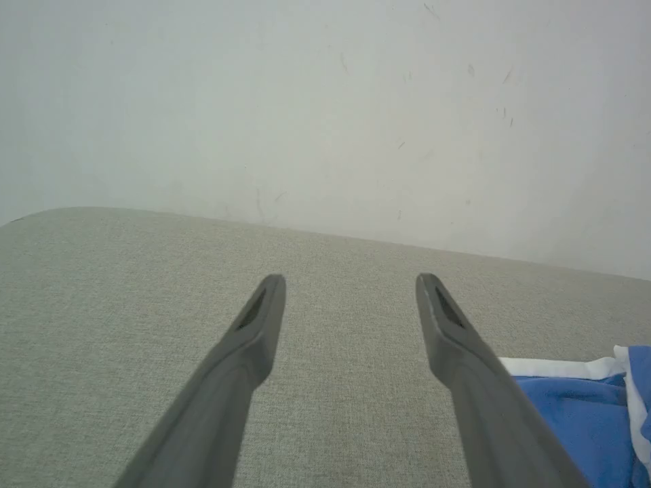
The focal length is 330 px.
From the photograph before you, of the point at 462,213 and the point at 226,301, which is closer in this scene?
the point at 226,301

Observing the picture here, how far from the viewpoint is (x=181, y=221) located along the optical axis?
1.500 ft

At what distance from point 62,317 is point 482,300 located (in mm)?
386

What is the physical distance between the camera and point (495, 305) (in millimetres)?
350

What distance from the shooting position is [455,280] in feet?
1.286

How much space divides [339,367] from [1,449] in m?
0.199

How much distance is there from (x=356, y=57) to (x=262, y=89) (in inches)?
6.16

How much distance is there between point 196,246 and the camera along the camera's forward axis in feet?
1.306

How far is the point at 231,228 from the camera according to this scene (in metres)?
0.457

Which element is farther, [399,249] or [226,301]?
[399,249]

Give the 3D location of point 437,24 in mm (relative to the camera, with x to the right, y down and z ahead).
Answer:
(168, -334, 480)

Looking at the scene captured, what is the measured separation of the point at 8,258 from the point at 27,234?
0.199 ft

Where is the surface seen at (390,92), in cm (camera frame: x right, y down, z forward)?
(10.5, -24.7, 53.0)

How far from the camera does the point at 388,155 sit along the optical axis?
580 mm

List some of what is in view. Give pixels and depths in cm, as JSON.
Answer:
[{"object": "garment", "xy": [643, 421], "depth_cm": 20.1}]

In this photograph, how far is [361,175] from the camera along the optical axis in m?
0.599

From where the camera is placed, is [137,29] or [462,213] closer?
[137,29]

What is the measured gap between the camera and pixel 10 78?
540mm
